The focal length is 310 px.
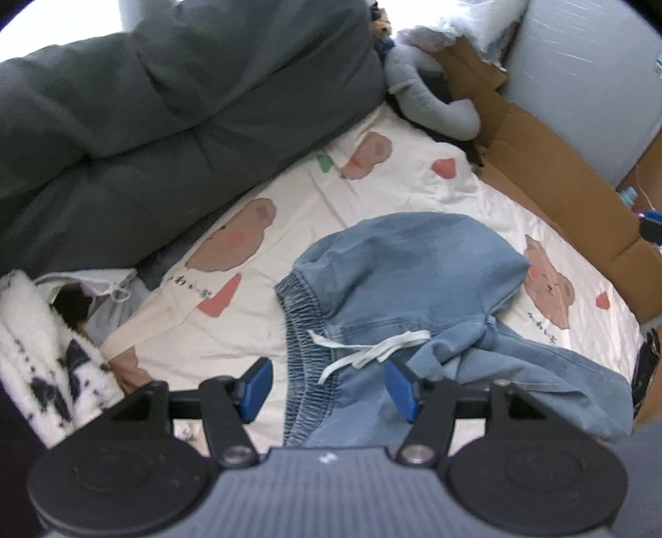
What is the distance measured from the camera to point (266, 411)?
0.421 metres

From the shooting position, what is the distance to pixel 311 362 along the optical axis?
42.8cm

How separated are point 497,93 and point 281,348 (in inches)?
34.36

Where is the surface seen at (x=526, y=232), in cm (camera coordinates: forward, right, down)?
(64.5, 50.3, -13.7)

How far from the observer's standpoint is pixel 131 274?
474mm

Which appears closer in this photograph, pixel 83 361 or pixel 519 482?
pixel 519 482

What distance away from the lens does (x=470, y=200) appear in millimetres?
662

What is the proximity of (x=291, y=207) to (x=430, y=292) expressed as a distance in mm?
320

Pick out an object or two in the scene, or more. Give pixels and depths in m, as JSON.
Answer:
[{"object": "grey curved pillow", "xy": [434, 111], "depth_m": 0.618}, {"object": "bed sheet", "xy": [298, 206], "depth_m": 0.602}]

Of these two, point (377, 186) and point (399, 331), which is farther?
point (377, 186)

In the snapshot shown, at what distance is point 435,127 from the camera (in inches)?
25.87

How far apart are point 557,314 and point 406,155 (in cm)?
51.6

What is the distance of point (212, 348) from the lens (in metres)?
0.457

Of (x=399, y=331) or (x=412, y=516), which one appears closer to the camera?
(x=412, y=516)

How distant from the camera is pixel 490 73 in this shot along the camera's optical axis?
1.950ft

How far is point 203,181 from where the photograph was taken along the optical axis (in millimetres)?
501

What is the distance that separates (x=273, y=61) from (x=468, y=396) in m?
0.577

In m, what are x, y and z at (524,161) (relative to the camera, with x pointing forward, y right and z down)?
(0.706, 0.580, -0.372)
